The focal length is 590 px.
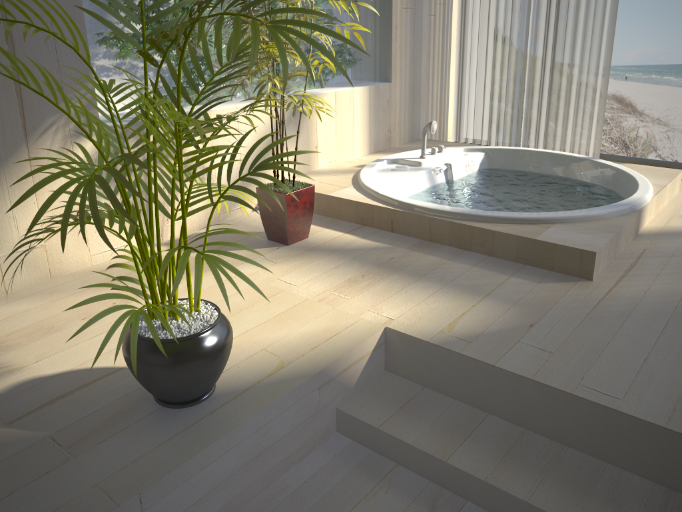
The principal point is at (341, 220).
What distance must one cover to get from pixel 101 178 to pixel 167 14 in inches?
20.6

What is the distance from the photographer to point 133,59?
2.66 m

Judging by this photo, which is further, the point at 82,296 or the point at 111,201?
the point at 82,296

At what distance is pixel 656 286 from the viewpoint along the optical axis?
231 cm

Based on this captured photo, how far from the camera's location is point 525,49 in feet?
14.4

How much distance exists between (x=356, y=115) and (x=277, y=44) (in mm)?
2831

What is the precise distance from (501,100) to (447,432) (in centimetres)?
334

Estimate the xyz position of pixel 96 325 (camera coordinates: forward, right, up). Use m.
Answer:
(2.09, -0.87, -0.37)

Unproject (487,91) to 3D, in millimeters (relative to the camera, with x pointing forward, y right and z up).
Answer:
(4638, 1155, 1018)

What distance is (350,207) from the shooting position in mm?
3079

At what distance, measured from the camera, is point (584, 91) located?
4.20 metres

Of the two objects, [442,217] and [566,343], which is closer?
[566,343]

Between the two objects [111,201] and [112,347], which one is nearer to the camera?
[111,201]

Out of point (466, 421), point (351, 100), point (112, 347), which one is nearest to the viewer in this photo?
point (466, 421)

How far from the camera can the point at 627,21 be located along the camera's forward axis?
492 inches

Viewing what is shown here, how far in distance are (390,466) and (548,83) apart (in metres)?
3.42

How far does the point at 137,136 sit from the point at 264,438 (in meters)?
1.61

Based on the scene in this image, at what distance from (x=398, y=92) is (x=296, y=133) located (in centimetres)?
109

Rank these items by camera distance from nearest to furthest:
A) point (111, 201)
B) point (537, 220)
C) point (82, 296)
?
point (111, 201) → point (82, 296) → point (537, 220)

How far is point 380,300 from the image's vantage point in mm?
2237

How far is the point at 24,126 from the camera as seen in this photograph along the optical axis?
230 centimetres

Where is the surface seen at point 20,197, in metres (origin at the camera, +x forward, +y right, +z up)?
(1.14, -0.62, 0.04)

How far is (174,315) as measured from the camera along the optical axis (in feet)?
5.36
